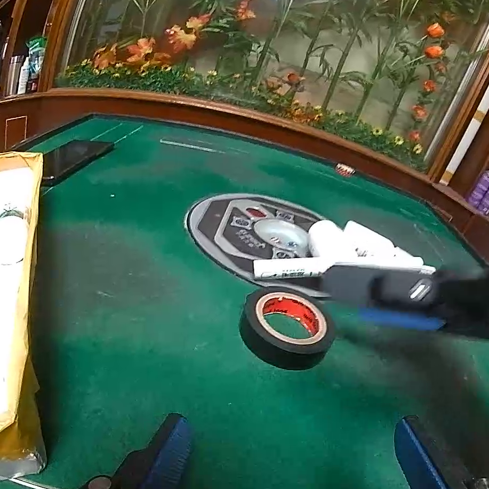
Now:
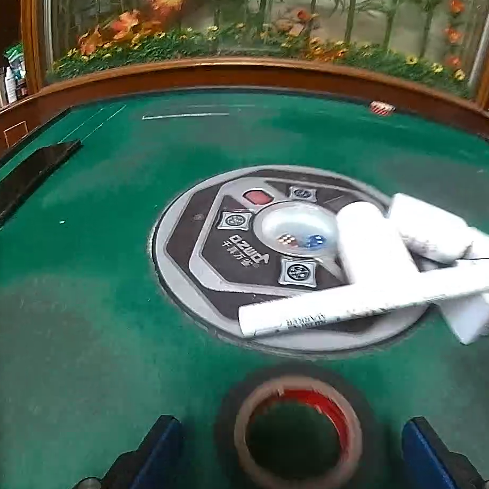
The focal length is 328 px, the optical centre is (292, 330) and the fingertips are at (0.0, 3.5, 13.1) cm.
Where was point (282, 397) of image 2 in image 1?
[279, 307]
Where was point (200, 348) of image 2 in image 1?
[226, 279]
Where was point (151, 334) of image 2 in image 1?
[191, 269]
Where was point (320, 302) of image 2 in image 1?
[302, 262]
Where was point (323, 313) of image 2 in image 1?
[304, 269]
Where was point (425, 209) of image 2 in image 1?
[368, 231]
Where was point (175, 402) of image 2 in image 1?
[211, 302]
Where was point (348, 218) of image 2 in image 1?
[318, 229]
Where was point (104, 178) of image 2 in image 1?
[139, 176]
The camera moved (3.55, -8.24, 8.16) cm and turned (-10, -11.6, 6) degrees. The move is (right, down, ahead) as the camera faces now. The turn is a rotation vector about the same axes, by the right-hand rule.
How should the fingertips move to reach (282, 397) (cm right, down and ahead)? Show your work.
Match in image 1: (279, 307)
Lens distortion: small
With the camera's turn undone = (279, 307) rotated by (10, 11.6, -6) degrees = (341, 245)
Disparity in y = 245 − 397 = -152 px
Pixels from centre = 245 − 330 = -85 px
Depth = (focal length × move down − pixels from centre × move ahead) ÷ disparity = (328 × (-8.24) − (-85) × 8.16) ÷ (-152) = (-2702.72 − (-693.6)) ÷ (-152) = -2009.12 ÷ (-152) = 13.2 cm
Right of the camera = (x − centre x) × depth ÷ focal length = (282 − 292) × 13.2 ÷ 328 = -0.4 cm
Down from the camera = (y − centre y) × depth ÷ focal length = (397 − 330) × 13.2 ÷ 328 = 2.7 cm
Offset = (right, down, depth) − fingertips = (-0.4, 2.7, 13.2) − (0.0, 3.5, 13.1) = (-0.4, -0.8, 0.1) cm
If I closed now, would that point be between the fingertips? yes
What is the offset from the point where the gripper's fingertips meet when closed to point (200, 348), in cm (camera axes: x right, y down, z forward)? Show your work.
Match in image 1: (226, 279)
Lens distortion: small
With the camera's turn undone = (226, 279) rotated by (10, 11.6, -6) degrees = (284, 224)
Disparity in y = 224 − 348 = -124 px
Pixels from centre = 224 − 330 = -106 px
Depth = (focal length × move down − pixels from centre × move ahead) ÷ disparity = (328 × (-8.24) − (-106) × 8.16) ÷ (-124) = (-2702.72 − (-864.96)) ÷ (-124) = -1837.76 ÷ (-124) = 14.8 cm
Right of the camera = (x − centre x) × depth ÷ focal length = (200 − 292) × 14.8 ÷ 328 = -4.2 cm
Down from the camera = (y − centre y) × depth ÷ focal length = (348 − 330) × 14.8 ÷ 328 = 0.8 cm
Offset = (right, down, depth) − fingertips = (-4.2, 0.8, 14.8) − (0.0, 3.5, 13.1) = (-4.2, -2.7, 1.7) cm
If I closed now, would that point be between the fingertips? no
